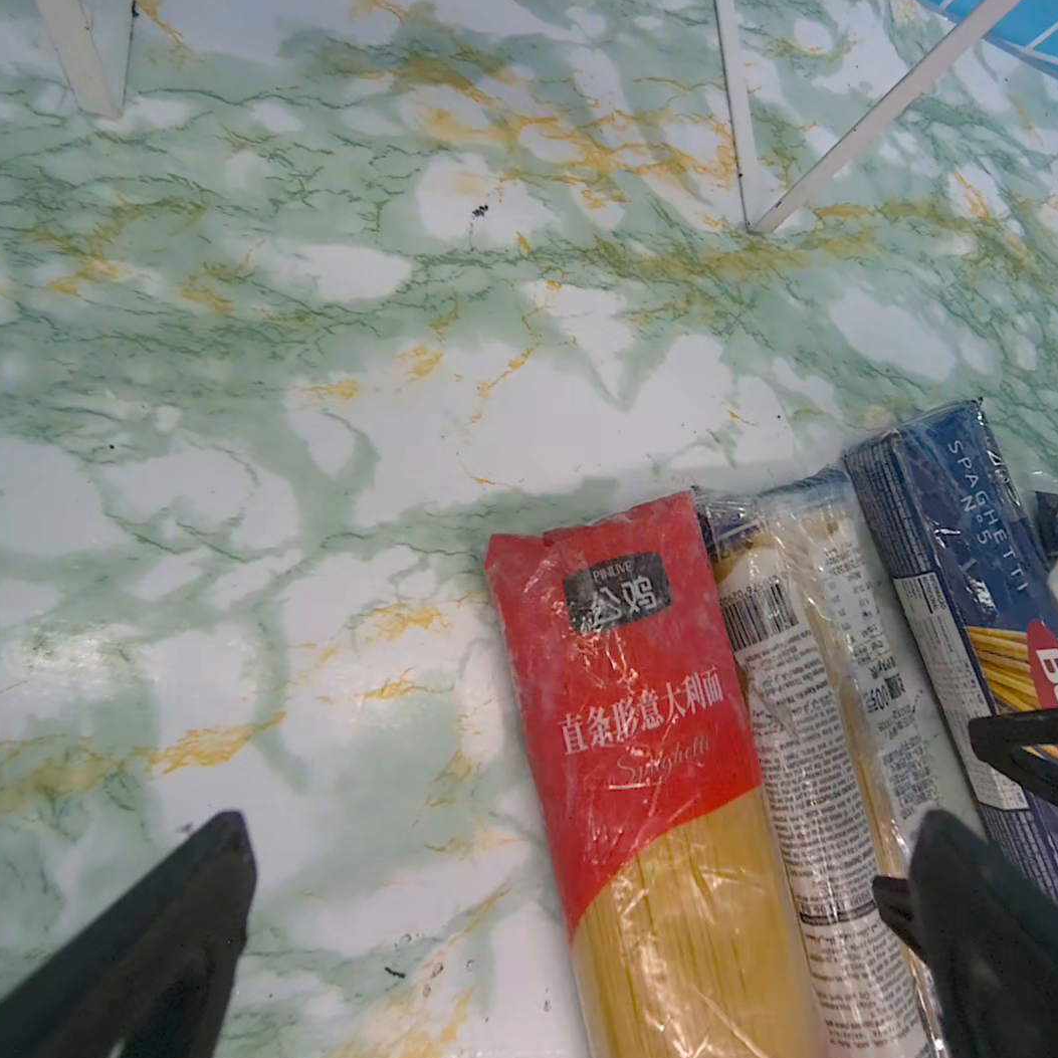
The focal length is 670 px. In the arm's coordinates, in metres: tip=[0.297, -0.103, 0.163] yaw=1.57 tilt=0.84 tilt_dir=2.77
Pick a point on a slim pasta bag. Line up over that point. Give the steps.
Slim pasta bag: at (693, 986)
Where the gripper would land: (401, 753)
Error right in the picture ~ 0.090 m
Error up in the picture ~ -0.066 m
Picture right, in the arm's axes = (cos(yaw), sin(yaw)) = (cos(1.57), sin(1.57)) = (0.001, 1.000)
Picture up, in the arm's axes = (-sin(yaw), cos(yaw)) = (-1.000, 0.001)
Move = error right * picture right + error up * picture up = 0.090 * (0.001, 1.000) + (-0.066) * (-1.000, 0.001) = (0.066, 0.090) m
Target = tip + move = (0.297, -0.103) + (0.066, 0.090) = (0.363, -0.013) m
Length of the move = sqrt(0.066**2 + 0.090**2) = 0.112 m
Lined up already (within 0.02 m)? 0.112 >= 0.02, so no
